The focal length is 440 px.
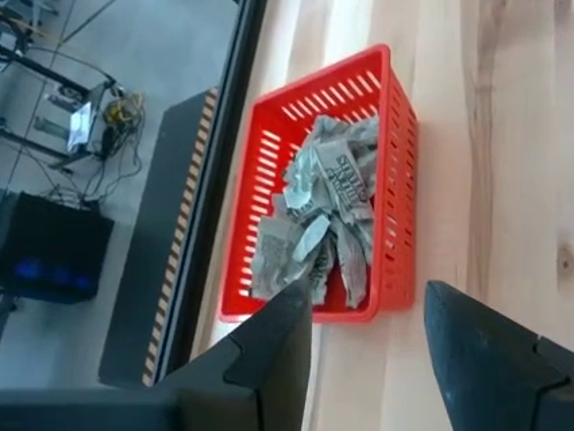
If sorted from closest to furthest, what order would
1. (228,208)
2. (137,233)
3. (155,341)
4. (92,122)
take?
(228,208), (155,341), (137,233), (92,122)

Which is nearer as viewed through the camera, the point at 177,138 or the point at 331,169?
the point at 331,169

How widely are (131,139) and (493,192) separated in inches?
110.21

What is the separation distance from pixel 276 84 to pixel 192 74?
2.25 meters

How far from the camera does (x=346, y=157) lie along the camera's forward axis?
0.867 feet

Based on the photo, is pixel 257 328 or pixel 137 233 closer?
pixel 257 328

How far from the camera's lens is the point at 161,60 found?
285.4 centimetres

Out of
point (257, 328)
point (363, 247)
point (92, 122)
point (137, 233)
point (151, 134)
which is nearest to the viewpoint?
point (257, 328)

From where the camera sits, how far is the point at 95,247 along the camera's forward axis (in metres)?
2.47

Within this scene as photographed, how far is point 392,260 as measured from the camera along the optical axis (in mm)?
217

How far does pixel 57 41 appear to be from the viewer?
4.25 m

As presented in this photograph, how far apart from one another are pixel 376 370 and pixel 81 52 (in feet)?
14.54

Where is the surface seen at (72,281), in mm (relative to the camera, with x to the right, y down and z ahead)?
(-1104, 344, 2365)

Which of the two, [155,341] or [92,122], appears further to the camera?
[92,122]

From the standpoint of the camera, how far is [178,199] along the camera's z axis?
2126 millimetres

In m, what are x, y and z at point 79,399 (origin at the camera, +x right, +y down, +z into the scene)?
(-0.017, 0.015, 0.036)

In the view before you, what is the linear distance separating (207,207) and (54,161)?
325.3 centimetres

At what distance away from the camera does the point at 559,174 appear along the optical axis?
20.4cm

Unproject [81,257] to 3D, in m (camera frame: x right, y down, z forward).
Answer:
(-1.078, 0.223, 2.416)

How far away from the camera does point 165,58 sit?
281.4 cm

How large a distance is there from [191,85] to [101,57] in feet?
5.24

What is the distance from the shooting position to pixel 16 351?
295.7 centimetres

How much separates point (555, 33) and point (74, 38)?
472.3cm
